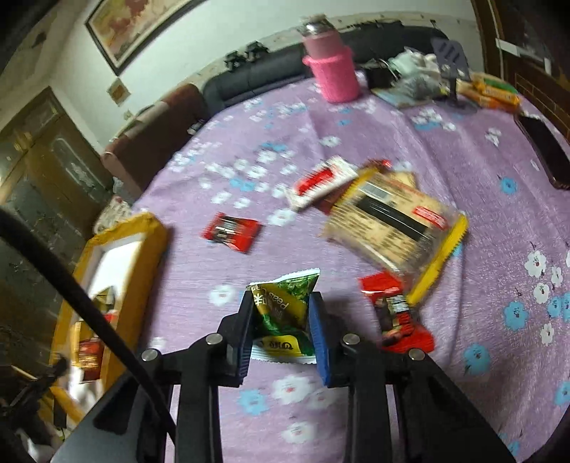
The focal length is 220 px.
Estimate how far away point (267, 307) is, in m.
0.102
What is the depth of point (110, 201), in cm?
200.9
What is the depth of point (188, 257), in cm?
24.0
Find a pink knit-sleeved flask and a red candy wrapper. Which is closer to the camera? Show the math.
Pink knit-sleeved flask: pixel (329, 58), depth ≈ 26.6 cm
Red candy wrapper: pixel (238, 233), depth ≈ 21.3 cm
Comparison: 21.3 < 26.6
Closer: red candy wrapper
